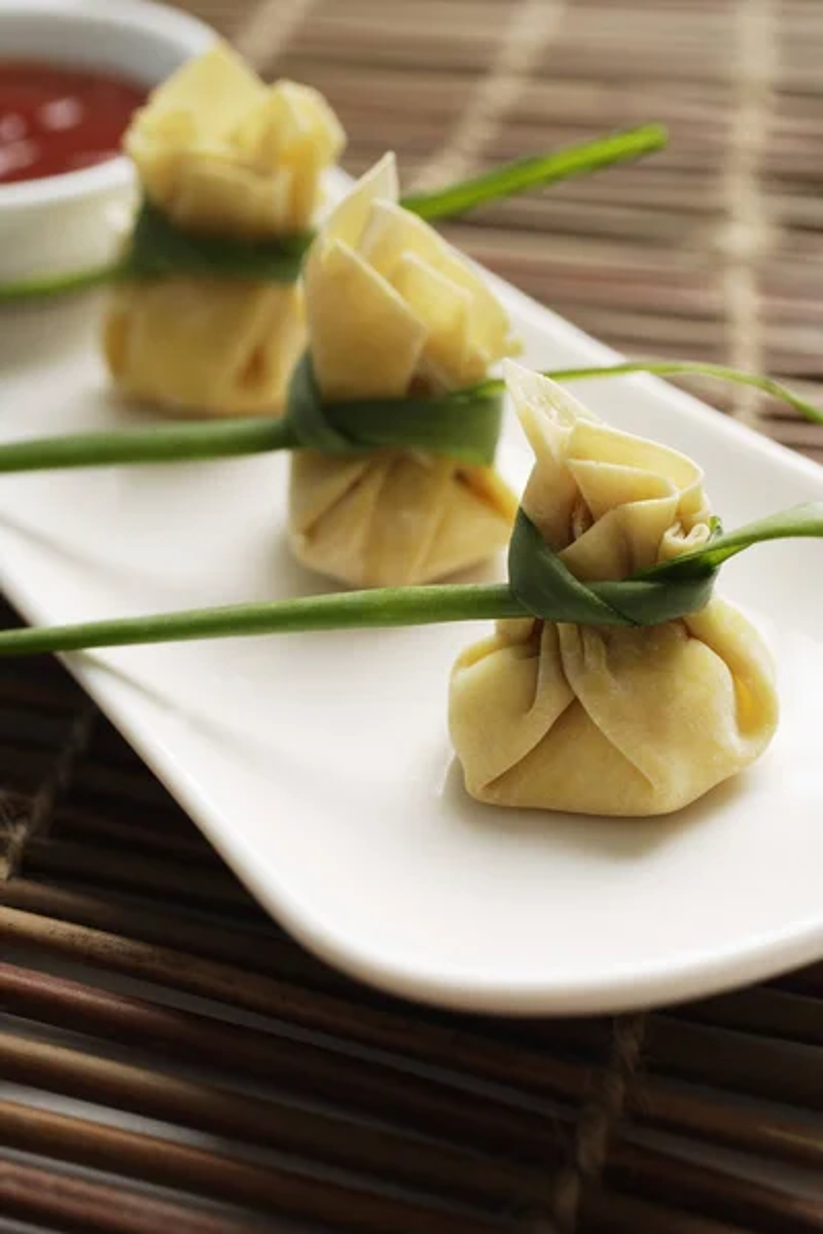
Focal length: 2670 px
- Let's figure out how wide the dumpling at (610,677) is. Use centimetres.
= 4.0
- Let's figure out how wide the chive stem at (535,171) is. Use centimetres.
= 0.5
- Guess how far the chive stem at (535,171) is from the lens. Use centimetres.
= 42.5
